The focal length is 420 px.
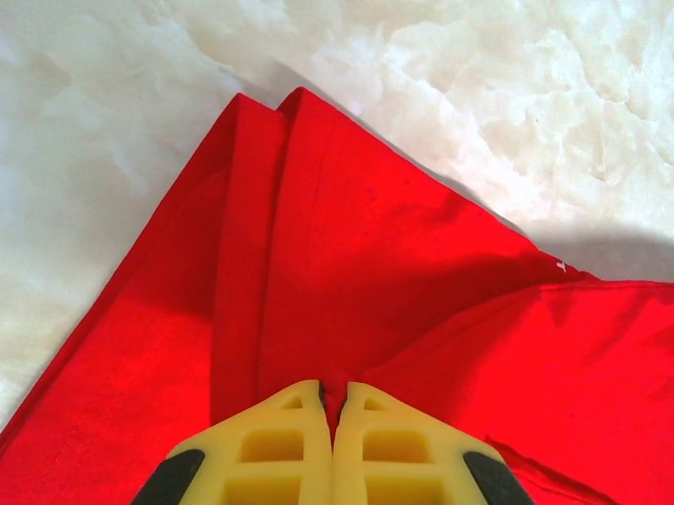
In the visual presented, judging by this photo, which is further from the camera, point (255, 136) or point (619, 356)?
point (619, 356)

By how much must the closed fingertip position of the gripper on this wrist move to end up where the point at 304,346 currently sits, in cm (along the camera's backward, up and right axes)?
(-6.6, -0.1, -1.1)

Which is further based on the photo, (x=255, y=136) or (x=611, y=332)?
(x=611, y=332)

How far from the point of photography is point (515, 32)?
0.192 metres

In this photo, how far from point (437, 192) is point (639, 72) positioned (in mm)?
152

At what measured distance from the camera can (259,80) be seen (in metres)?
0.149

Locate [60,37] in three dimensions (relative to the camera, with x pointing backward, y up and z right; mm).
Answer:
(-126, 67, -83)

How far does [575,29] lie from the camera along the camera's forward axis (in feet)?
0.675

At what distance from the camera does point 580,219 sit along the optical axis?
21.5 cm

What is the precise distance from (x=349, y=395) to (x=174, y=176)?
0.097m

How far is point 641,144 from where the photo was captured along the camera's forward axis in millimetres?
230

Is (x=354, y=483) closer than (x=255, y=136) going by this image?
Yes

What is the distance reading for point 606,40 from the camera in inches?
8.43

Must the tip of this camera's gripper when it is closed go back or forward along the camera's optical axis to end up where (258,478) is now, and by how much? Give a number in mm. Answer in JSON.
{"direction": "back", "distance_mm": 35}

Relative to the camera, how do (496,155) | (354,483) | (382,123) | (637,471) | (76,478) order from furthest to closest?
(637,471), (496,155), (382,123), (76,478), (354,483)

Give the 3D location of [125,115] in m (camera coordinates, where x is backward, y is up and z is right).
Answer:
(-0.134, 0.046, -0.067)

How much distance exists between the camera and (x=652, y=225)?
23.8cm

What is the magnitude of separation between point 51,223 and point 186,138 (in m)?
0.050

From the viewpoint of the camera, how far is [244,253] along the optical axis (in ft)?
0.489

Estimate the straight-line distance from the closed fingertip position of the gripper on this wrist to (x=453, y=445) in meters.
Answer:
0.034

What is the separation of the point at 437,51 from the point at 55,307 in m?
0.175

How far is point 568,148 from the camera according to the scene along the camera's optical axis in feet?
0.685

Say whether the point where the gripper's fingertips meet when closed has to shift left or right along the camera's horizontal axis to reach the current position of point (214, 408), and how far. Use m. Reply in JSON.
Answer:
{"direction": "left", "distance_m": 0.042}

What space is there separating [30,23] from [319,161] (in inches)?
3.88

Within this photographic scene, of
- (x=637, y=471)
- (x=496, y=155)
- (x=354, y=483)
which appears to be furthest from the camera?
(x=637, y=471)

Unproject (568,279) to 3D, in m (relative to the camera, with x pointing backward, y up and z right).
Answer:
(-0.210, -0.012, 0.122)
